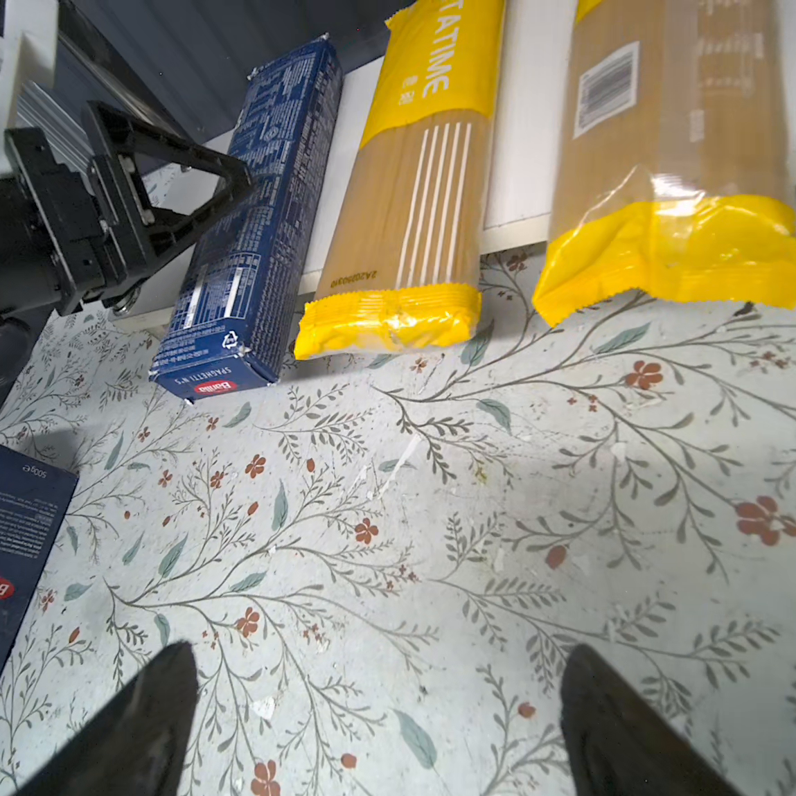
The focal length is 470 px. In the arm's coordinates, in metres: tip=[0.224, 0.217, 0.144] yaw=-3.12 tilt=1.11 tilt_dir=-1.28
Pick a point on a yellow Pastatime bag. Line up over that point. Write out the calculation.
Yellow Pastatime bag: pixel (672, 215)
Spot straight below the gripper: (534, 708)
Offset right in the picture ≈ 0.090 m
Offset up in the picture ≈ 0.130 m
Picture right, in the arm's axes = (cos(yaw), sin(yaw)) = (cos(-3.12), sin(-3.12)) = (-1.000, -0.022)
Picture up, in the arm's axes = (-sin(yaw), cos(yaw)) = (0.022, -1.000)
Move = offset right · picture right + offset up · picture up = 0.090 · (-1.000, -0.022) + 0.130 · (0.022, -1.000) = (-0.087, -0.132) m
Goal = tip + move = (0.224, 0.217) + (-0.087, -0.132) = (0.137, 0.085) m
Distance to move = √((-0.087)² + (-0.132)²) = 0.158 m
Lined up before the move (within 0.02 m)? 0.158 ≥ 0.02, so no
